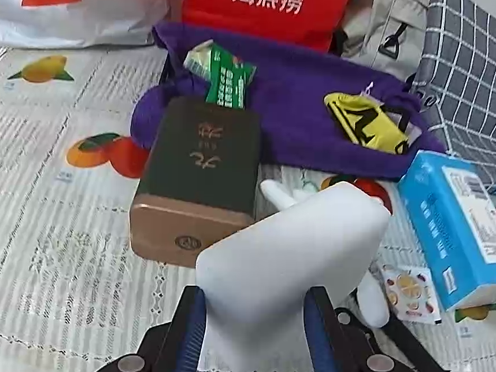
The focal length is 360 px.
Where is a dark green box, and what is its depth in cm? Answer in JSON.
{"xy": [196, 180], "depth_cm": 23.0}
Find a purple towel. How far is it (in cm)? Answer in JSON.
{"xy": [289, 117], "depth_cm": 40.4}
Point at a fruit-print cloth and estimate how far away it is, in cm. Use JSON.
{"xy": [0, 268], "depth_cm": 21.2}
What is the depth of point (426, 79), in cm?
44.2
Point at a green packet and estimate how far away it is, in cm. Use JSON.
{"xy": [228, 76], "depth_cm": 37.6}
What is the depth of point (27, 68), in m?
0.35
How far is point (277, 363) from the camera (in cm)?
22.7
